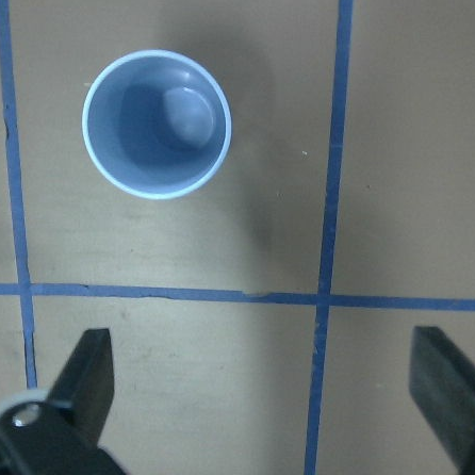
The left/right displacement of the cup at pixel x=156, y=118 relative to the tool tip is 66 mm to the left.
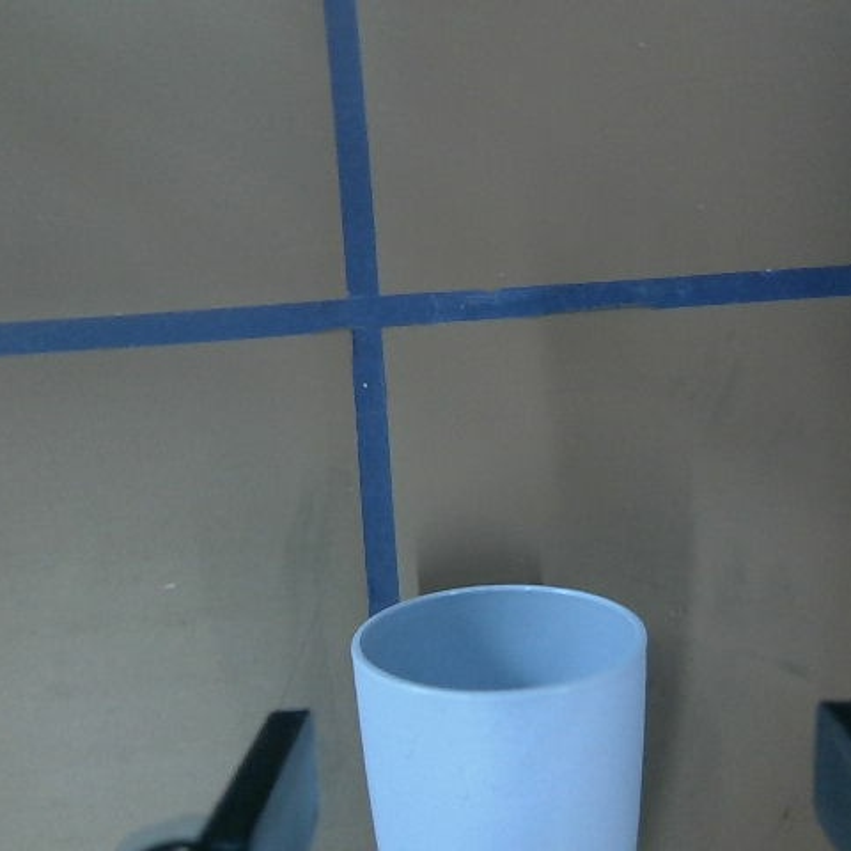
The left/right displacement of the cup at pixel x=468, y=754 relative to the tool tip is 19 mm to the left.
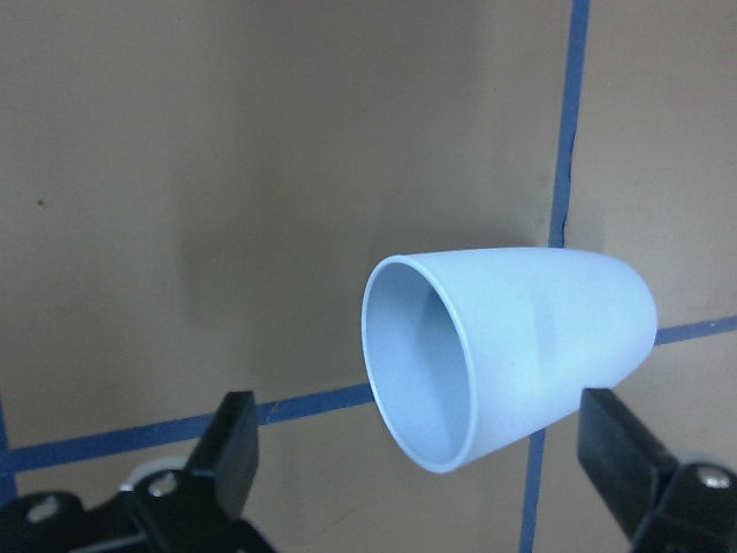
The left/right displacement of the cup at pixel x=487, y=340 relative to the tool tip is 22 mm to the right.
